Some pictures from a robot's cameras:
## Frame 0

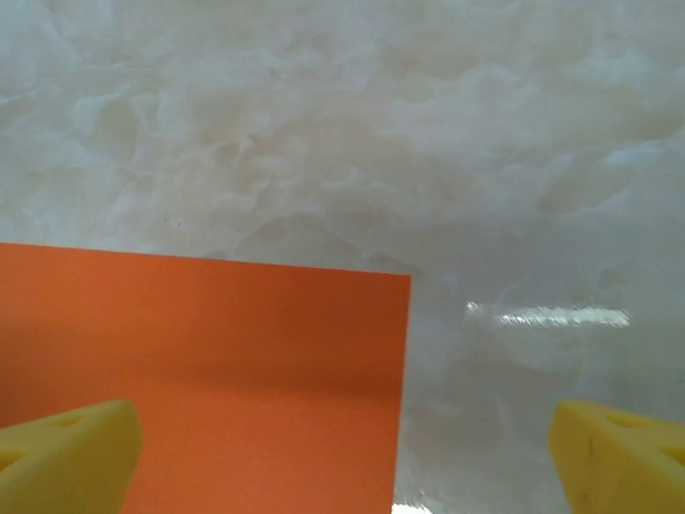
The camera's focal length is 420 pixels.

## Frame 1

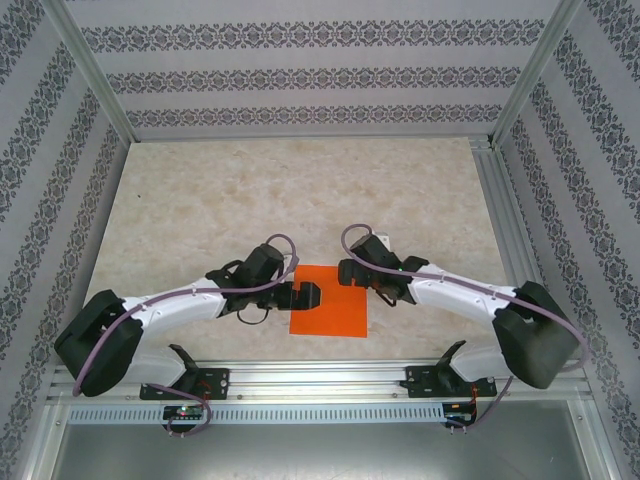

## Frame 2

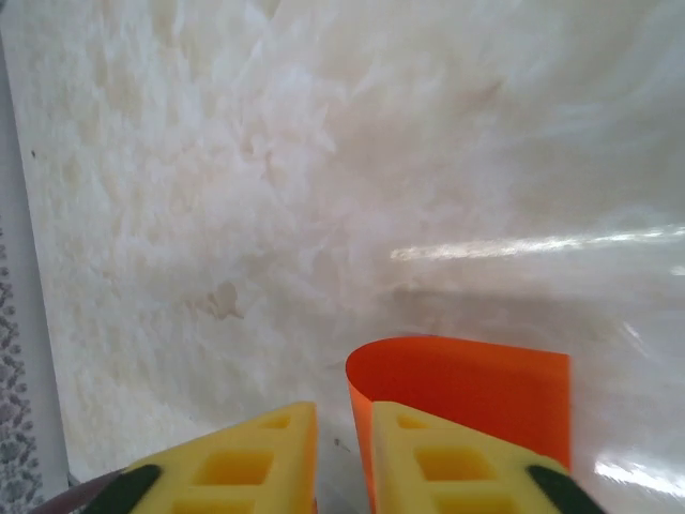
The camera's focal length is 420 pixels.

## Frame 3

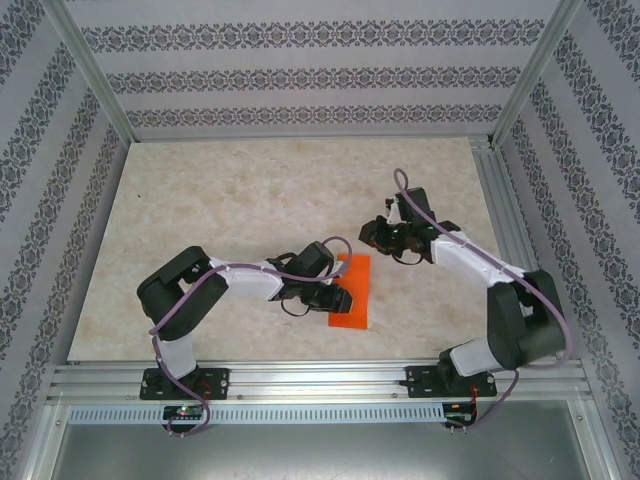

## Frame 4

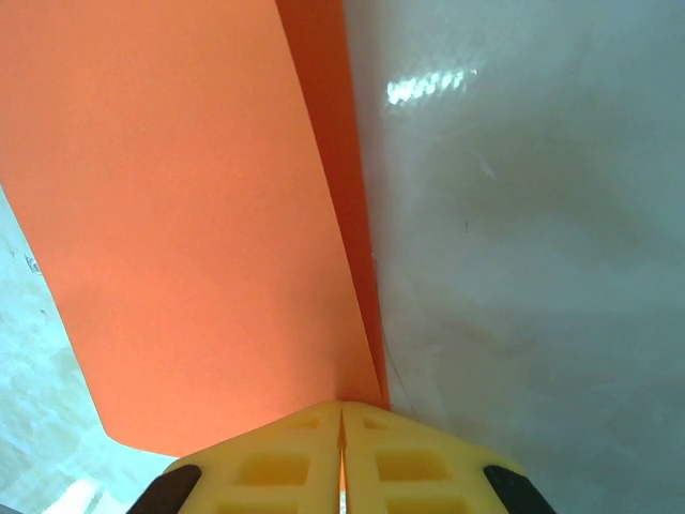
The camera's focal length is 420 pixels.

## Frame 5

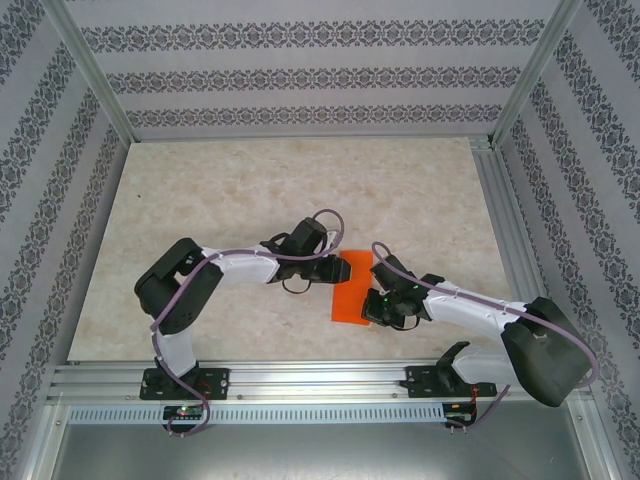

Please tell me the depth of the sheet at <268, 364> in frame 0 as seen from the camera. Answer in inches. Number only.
5.7

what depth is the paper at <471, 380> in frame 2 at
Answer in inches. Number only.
6.7

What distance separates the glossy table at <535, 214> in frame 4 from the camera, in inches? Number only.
2.2

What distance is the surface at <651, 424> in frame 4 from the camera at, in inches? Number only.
2.4

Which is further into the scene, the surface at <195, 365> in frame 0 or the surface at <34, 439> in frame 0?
surface at <195, 365> in frame 0

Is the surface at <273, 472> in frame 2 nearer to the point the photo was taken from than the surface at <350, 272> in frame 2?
yes

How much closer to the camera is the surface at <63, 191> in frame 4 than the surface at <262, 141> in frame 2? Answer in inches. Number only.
6.4

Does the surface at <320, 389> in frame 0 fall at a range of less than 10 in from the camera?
yes

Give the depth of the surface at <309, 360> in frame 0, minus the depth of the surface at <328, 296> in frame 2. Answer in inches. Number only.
-3.5

